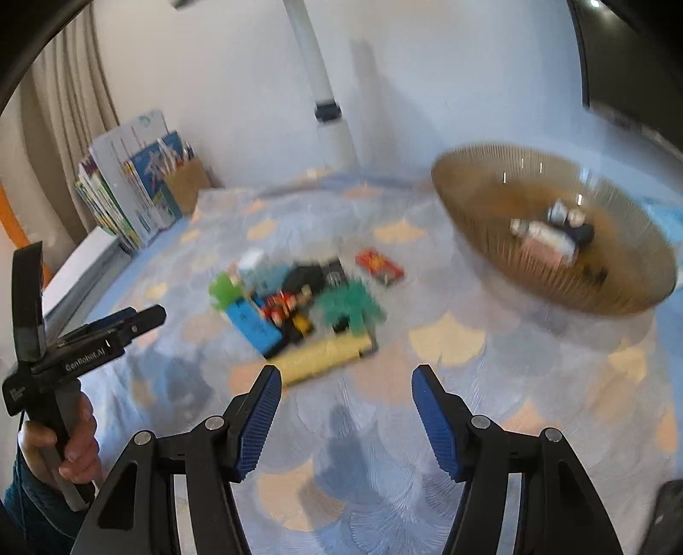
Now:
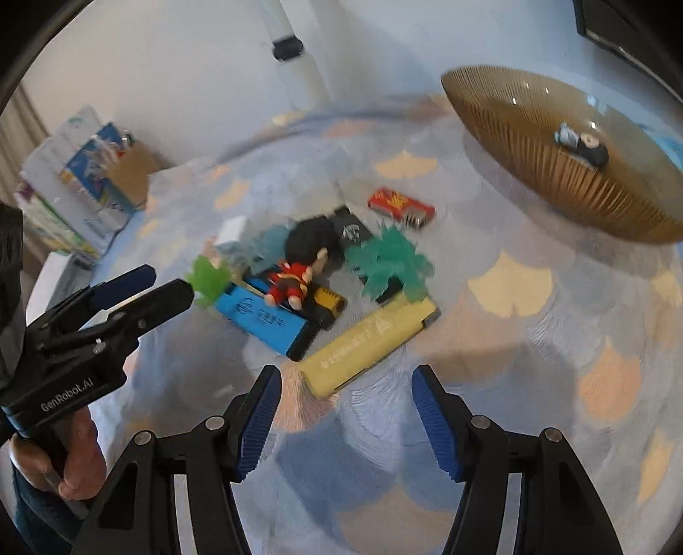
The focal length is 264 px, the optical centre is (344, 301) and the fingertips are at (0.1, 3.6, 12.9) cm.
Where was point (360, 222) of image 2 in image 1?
[343, 273]
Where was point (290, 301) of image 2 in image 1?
[274, 319]
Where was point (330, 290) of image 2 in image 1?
[306, 317]
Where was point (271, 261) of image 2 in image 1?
[272, 288]
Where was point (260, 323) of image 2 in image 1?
[253, 330]
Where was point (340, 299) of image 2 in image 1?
[310, 325]
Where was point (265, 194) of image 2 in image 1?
[286, 236]
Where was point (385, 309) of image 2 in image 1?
[338, 338]
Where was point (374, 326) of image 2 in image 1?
[324, 348]
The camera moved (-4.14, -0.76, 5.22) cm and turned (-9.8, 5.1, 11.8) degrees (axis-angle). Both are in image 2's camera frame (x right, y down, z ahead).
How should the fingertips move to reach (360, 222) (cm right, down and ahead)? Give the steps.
Match in image 1: (343, 273)
Lens distortion: small
Without the rotation = (343, 273) rotated by (9.8, -5.1, -11.8) degrees = (308, 229)
Disparity in x = 308 - 360 = -52 px
Pixels from centre = 308 - 344 = -36 px
Depth = (focal length * move right - pixels from centre * move ahead) / disparity = (264 * (-4.14) - (-36) * 5.22) / (-52) = (-1092.96 - (-187.92)) / (-52) = -905.04 / (-52) = 17.4 cm
Right of the camera = (x - centre x) * depth / focal length = (360 - 344) * 17.4 / 264 = 1.1 cm
Down from the camera = (y - centre y) * depth / focal length = (222 - 301) * 17.4 / 264 = -5.2 cm
Offset = (right, down, depth) - fingertips = (1.1, -5.2, 17.4) - (0.1, 3.6, 12.9) = (1.0, -8.8, 4.5) cm
If I closed now, would that point be between the fingertips? no
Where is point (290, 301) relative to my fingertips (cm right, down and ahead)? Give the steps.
Match in image 1: (274, 319)
Lens distortion: small
Without the rotation = (274, 319) rotated by (9.8, -5.1, -11.8) degrees = (249, 291)
Disparity in x = 249 - 290 = -41 px
Pixels from centre = 249 - 344 = -95 px
Depth = (focal length * move right - pixels from centre * move ahead) / disparity = (264 * (-4.14) - (-95) * 5.22) / (-41) = (-1092.96 - (-495.9)) / (-41) = -597.06 / (-41) = 14.6 cm
Right of the camera = (x - centre x) * depth / focal length = (290 - 344) * 14.6 / 264 = -3.0 cm
Down from the camera = (y - centre y) * depth / focal length = (301 - 301) * 14.6 / 264 = 0.0 cm
Offset = (right, down, depth) - fingertips = (-3.0, 0.0, 14.6) - (0.1, 3.6, 12.9) = (-3.1, -3.6, 1.7) cm
If I closed now, would that point be between the fingertips? no
